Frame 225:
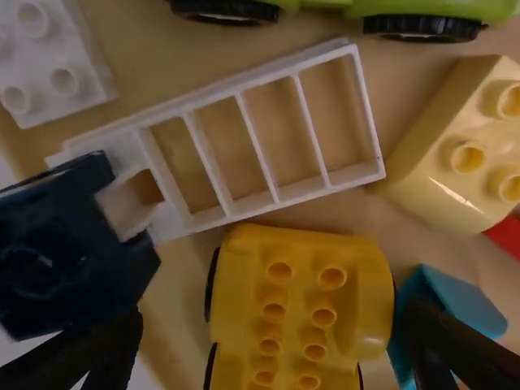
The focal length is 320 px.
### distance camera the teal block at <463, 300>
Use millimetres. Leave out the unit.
110

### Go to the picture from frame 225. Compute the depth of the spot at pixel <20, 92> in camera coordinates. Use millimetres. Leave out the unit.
95

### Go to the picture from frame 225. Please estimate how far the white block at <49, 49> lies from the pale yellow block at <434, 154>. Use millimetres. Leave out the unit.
113

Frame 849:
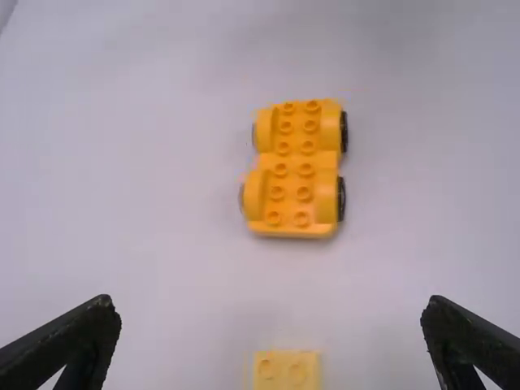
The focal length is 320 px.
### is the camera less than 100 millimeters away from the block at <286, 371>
No.

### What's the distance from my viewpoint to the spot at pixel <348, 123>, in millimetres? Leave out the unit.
225

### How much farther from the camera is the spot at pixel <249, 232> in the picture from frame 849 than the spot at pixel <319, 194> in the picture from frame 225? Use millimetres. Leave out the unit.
109

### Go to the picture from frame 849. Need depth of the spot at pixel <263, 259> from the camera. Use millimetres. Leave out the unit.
200

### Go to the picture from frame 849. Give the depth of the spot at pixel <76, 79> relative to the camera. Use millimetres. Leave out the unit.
341

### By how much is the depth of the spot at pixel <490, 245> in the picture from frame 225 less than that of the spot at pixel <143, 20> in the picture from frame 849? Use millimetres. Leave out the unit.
236

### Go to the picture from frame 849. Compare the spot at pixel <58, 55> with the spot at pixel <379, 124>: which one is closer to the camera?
spot at pixel <379, 124>

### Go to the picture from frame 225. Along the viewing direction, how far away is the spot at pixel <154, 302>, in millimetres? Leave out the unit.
136

